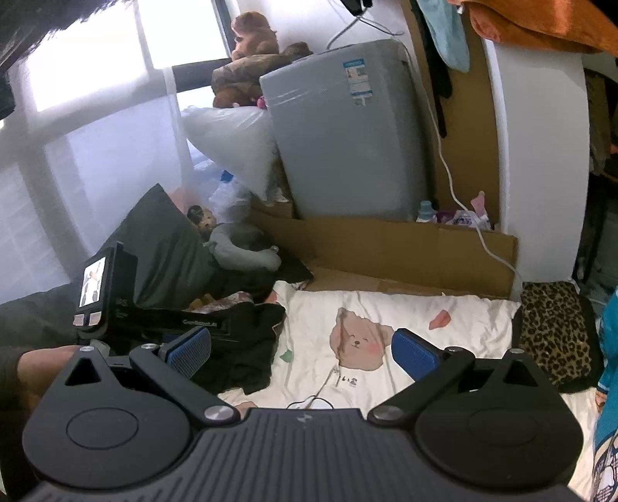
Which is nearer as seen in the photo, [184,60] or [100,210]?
[100,210]

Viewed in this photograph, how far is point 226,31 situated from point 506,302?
1683 mm

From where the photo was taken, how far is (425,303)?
799 millimetres

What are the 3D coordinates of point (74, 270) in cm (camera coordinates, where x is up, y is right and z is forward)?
(-1.8, -77.1, 72.2)

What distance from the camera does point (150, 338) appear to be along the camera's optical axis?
0.240 metres

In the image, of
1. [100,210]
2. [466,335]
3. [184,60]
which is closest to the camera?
[466,335]

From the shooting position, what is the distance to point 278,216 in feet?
3.608

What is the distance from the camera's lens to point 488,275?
718 mm

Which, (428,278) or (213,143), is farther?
(213,143)

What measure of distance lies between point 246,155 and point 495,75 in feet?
2.823

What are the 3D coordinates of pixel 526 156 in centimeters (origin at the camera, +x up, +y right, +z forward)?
(25.6, 52.0, 49.5)

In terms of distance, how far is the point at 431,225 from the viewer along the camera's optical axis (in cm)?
77.5

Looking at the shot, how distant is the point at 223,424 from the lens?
0.054 metres

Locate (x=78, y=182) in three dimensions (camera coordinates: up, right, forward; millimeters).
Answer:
(277, -767, 709)

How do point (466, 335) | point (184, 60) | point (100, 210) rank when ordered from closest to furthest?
1. point (466, 335)
2. point (100, 210)
3. point (184, 60)

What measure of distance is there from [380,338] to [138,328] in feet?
2.107

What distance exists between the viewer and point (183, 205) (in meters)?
1.044

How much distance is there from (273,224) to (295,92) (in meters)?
0.518

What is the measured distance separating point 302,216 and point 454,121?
0.670m

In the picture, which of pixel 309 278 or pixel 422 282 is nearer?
pixel 422 282

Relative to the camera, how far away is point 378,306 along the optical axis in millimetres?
848

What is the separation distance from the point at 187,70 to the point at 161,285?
3.081 ft

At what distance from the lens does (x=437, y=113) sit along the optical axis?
78.8 centimetres
